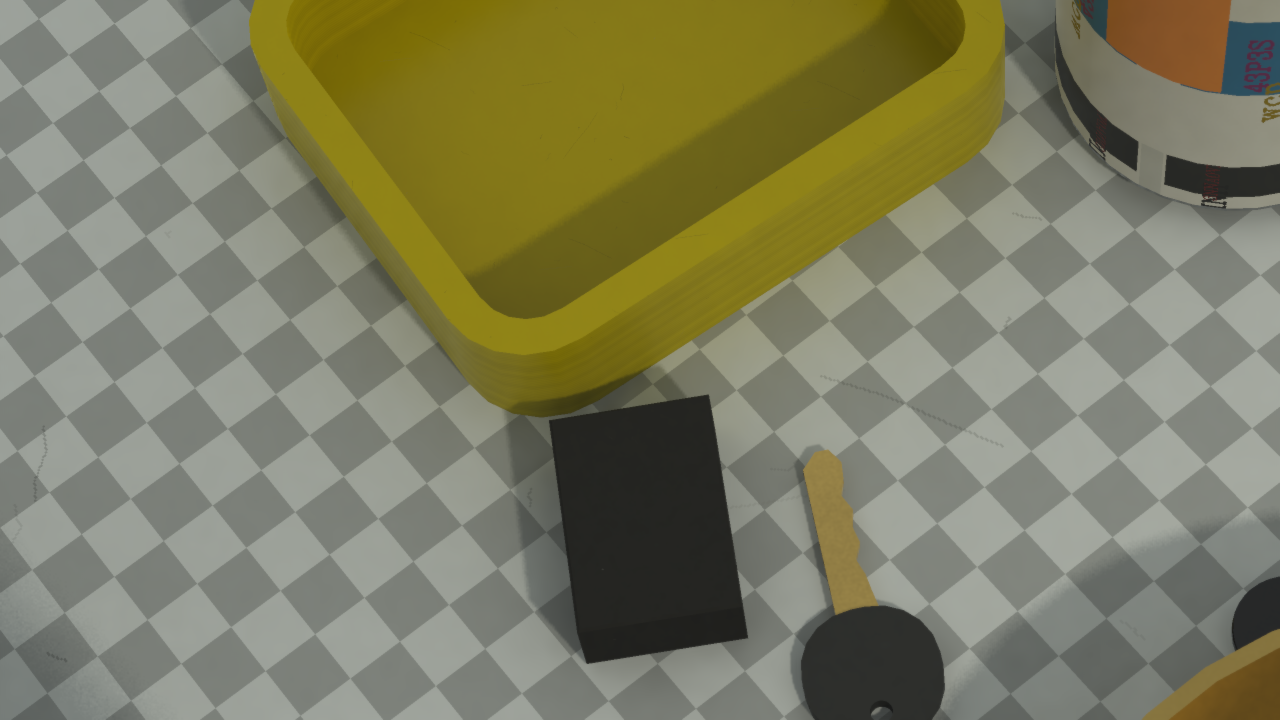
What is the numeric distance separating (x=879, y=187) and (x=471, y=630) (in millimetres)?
111

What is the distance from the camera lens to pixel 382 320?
63.4cm

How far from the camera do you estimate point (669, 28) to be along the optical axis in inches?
25.71

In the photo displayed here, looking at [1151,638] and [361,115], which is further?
[361,115]

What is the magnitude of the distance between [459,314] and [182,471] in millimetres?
63

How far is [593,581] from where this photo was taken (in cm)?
59.0

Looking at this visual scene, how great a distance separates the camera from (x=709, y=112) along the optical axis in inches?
25.35

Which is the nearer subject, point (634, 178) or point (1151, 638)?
point (1151, 638)

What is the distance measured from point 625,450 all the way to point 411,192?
76 mm

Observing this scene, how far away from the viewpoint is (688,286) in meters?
0.61

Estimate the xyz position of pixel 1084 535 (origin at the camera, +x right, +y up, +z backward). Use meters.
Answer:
(0.079, -0.031, -0.602)

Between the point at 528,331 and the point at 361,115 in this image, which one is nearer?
the point at 528,331

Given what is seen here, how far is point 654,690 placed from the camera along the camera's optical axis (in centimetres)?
59.6

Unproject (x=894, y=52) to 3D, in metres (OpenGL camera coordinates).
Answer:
(0.049, 0.059, -0.646)

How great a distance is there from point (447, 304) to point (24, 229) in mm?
97

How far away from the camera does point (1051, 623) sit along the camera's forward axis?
59.5 cm

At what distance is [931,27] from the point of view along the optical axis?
0.65m

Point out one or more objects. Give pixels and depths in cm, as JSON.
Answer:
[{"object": "key", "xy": [861, 631], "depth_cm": 59.4}]
